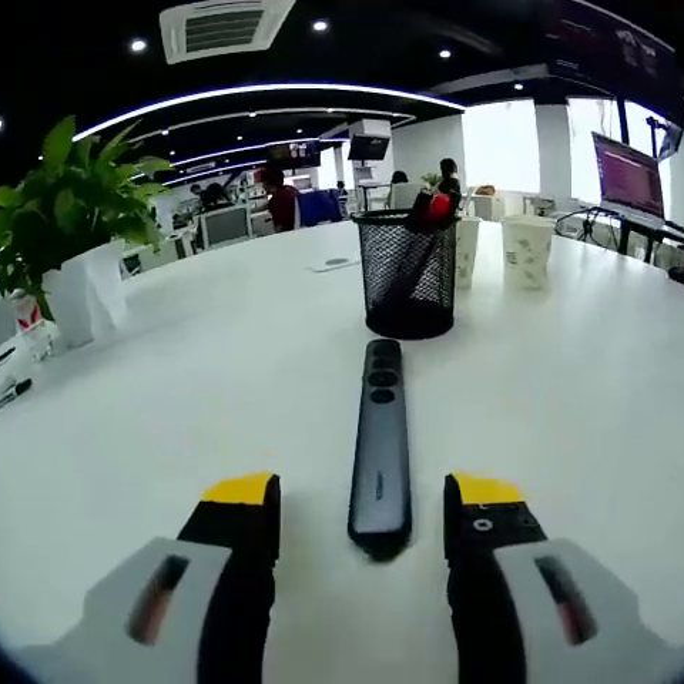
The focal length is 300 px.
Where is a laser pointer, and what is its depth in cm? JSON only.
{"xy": [382, 455], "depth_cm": 13.1}
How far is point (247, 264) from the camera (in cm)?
57.2
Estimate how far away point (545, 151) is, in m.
3.340
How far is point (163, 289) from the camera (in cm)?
50.8
